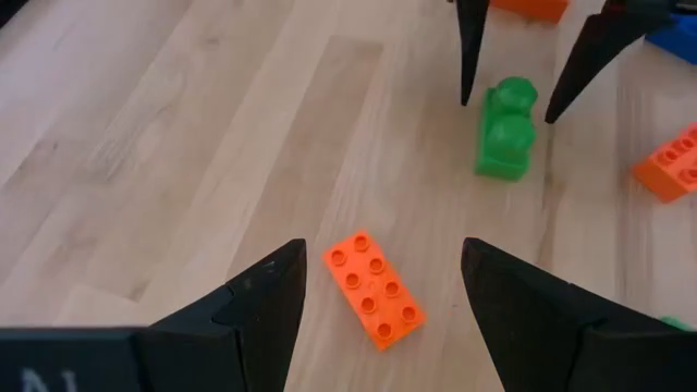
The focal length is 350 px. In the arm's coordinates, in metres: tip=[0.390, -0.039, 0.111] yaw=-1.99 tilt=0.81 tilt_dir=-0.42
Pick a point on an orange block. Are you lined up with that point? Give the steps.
Orange block: at (383, 304)
Spot straight below the gripper: (370, 310)
Error right in the image ≈ 0.007 m
Error up in the image ≈ 0.003 m
Image right, in the arm's axes = (cos(yaw), sin(yaw)) = (cos(-1.99), sin(-1.99)) = (-0.407, -0.913)
Image up, in the arm's axes = (-sin(yaw), cos(yaw)) = (0.913, -0.407)
Move = error right * image right + error up * image up = 0.007 * (-0.407, -0.913) + 0.003 * (0.913, -0.407) = (0.000, -0.008) m
Target = tip + move = (0.390, -0.039) + (0.000, -0.008) = (0.390, -0.047) m
Distance to move = sqrt(0.000^2 + (-0.008)^2) = 0.008 m
Lined up (within 0.02 m)? 0.008 < 0.02, so yes
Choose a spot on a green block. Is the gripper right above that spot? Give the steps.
Green block: at (506, 130)
Spot straight below the gripper: (370, 310)
Error right in the image ≈ 0.085 m
Error up in the image ≈ 0.104 m
Image right, in the arm's axes = (cos(yaw), sin(yaw)) = (cos(-1.99), sin(-1.99)) = (-0.407, -0.913)
Image up, in the arm's axes = (-sin(yaw), cos(yaw)) = (0.913, -0.407)
Move = error right * image right + error up * image up = 0.085 * (-0.407, -0.913) + 0.104 * (0.913, -0.407) = (0.060, -0.120) m
Target = tip + move = (0.390, -0.039) + (0.060, -0.120) = (0.450, -0.159) m
Distance to move = sqrt(0.060^2 + (-0.120)^2) = 0.134 m
Lined up (within 0.02 m)? 0.134 >= 0.02, so no
